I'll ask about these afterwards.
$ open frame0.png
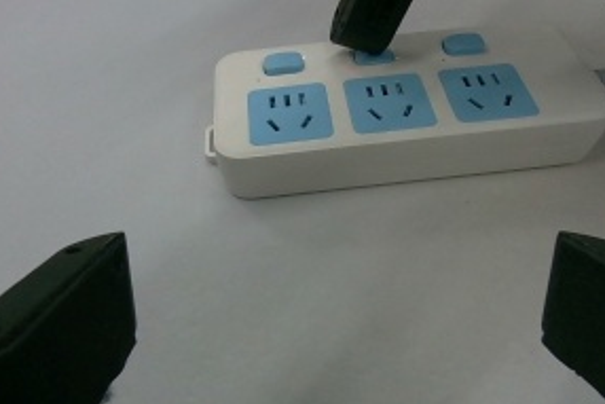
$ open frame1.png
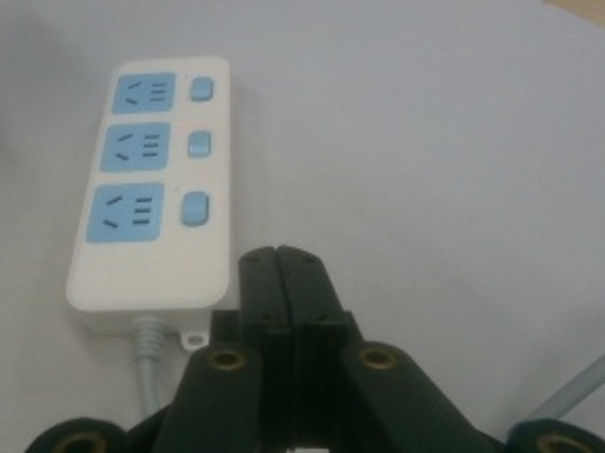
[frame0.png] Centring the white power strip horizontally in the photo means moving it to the left.
